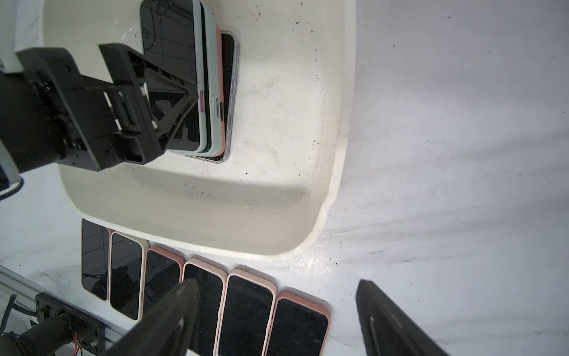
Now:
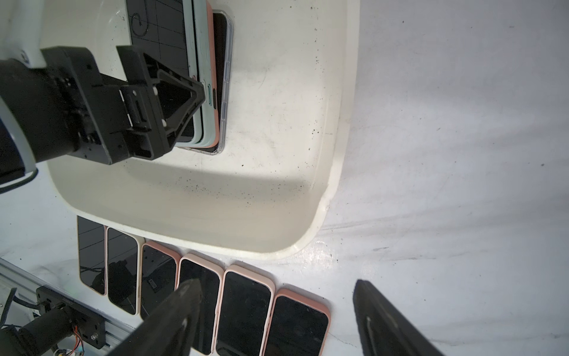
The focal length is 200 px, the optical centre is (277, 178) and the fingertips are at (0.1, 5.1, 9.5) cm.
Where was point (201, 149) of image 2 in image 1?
[207, 158]
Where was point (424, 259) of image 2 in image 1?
[417, 262]
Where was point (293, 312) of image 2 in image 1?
[294, 315]
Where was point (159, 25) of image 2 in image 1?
[166, 38]
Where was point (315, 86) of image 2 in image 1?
[315, 101]
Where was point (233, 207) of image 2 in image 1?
[237, 213]
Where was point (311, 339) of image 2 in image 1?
[311, 341]
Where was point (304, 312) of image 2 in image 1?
[305, 314]
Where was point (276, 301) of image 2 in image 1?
[278, 304]
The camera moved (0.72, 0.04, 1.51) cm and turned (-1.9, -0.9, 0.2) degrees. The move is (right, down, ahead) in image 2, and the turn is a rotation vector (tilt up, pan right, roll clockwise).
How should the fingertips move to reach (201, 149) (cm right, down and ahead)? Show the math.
Match in image 1: (207, 158)
Lens distortion: small
Corrected for the turn = (207, 158) rotated by (1.9, 0.9, -0.2) degrees = (210, 152)
Parallax in x = 210 - 201 = 9 px, too small to triangulate
Estimated depth: about 25.5 cm
Right of the camera: about -9.7 cm
Down from the camera: about -3.4 cm
From the fingertips = (right, down, depth) - fingertips = (-9.7, -3.4, 25.5) - (0.1, 5.1, 9.5) = (-9.8, -8.5, 16.0) cm
Is that point where the fingertips would close? no
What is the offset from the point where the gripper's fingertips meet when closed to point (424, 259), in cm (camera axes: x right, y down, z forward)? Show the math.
Match in image 1: (417, 262)
Lens distortion: small
Corrected for the turn = (417, 262) rotated by (1.9, 0.9, -0.2) degrees = (420, 255)
Parallax in x = 420 - 424 = -4 px, too small to triangulate
Estimated depth: about 21.2 cm
Right of the camera: about 15.6 cm
Down from the camera: about 8.1 cm
From the fingertips = (right, down, depth) - fingertips = (15.6, 8.1, 21.2) - (0.1, 5.1, 9.5) = (15.5, 3.0, 11.7) cm
Is that point where the fingertips would close? no
